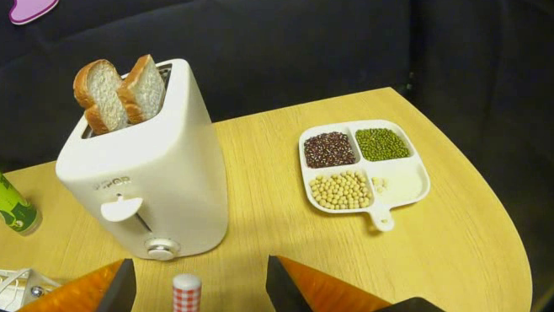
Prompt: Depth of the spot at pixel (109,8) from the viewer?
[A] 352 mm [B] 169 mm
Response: [A] 352 mm

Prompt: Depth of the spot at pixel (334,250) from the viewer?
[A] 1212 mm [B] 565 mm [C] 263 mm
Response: [C] 263 mm

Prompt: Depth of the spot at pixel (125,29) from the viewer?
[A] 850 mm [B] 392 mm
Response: [B] 392 mm

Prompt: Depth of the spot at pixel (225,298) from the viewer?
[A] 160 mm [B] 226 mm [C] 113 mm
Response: [B] 226 mm

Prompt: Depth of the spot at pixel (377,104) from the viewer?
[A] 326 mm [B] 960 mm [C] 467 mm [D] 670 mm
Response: [C] 467 mm

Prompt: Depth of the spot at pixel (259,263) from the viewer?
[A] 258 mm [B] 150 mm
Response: [A] 258 mm

